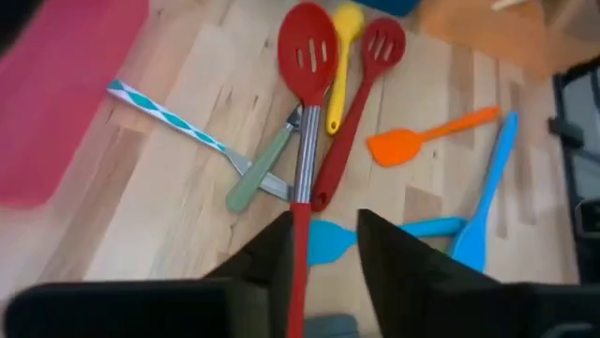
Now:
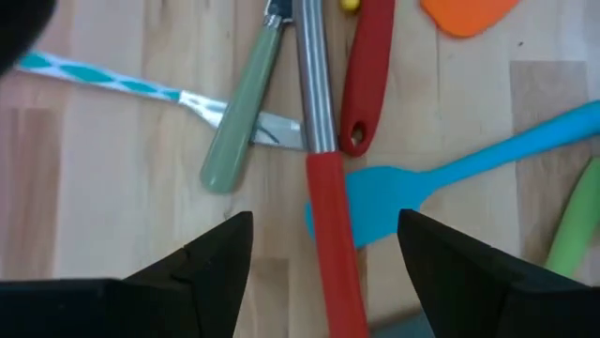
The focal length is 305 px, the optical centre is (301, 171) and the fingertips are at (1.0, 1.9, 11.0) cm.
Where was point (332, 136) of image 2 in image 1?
[308, 196]
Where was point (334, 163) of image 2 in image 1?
[306, 211]
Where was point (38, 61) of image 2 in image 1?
[148, 104]
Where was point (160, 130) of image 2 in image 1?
[206, 166]
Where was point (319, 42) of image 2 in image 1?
[312, 143]
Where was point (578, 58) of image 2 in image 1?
[439, 194]
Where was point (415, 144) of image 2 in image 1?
[349, 214]
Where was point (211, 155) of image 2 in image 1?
[235, 188]
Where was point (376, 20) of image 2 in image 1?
[343, 144]
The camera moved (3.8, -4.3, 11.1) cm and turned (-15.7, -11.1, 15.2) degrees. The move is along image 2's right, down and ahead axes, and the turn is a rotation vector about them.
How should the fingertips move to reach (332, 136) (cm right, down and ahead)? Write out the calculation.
Match in image 1: (308, 196)
Lens distortion: small
With the camera's turn undone = (308, 196) rotated by (15.7, 11.1, -15.2) degrees = (364, 101)
Parallax in y = 101 - 136 = -35 px
Pixels from centre = 101 - 171 = -70 px
Depth = (focal length * move down - pixels from centre * move ahead) / parallax = (305 * (-4.3) - (-70) * 11.1) / (-35) = (-1311.5 - (-777)) / (-35) = -534.5 / (-35) = 15.3 cm
Right of the camera = (x - centre x) * depth / focal length = (332 - 301) * 15.3 / 305 = 1.6 cm
Down from the camera = (y - centre y) * depth / focal length = (136 - 171) * 15.3 / 305 = -1.8 cm
From the fingertips = (right, down, depth) - fingertips = (1.6, -1.8, 15.3) - (1.0, 1.9, 11.0) = (0.6, -3.7, 4.3) cm
Would the fingertips close on that exact spot? no
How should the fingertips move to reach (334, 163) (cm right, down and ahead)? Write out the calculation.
Match in image 1: (306, 211)
Lens distortion: small
With the camera's turn undone = (306, 211) rotated by (15.7, 11.1, -15.2) degrees = (365, 117)
Parallax in y = 117 - 163 = -46 px
Pixels from centre = 117 - 171 = -54 px
Depth = (focal length * move down - pixels from centre * move ahead) / parallax = (305 * (-4.3) - (-54) * 11.1) / (-46) = (-1311.5 - (-599.4)) / (-46) = -712.1 / (-46) = 15.5 cm
Right of the camera = (x - centre x) * depth / focal length = (334 - 301) * 15.5 / 305 = 1.7 cm
Down from the camera = (y - centre y) * depth / focal length = (163 - 171) * 15.5 / 305 = -0.4 cm
From the fingertips = (right, down, depth) - fingertips = (1.7, -0.4, 15.5) - (1.0, 1.9, 11.0) = (0.7, -2.3, 4.5) cm
Would the fingertips close on that exact spot? no
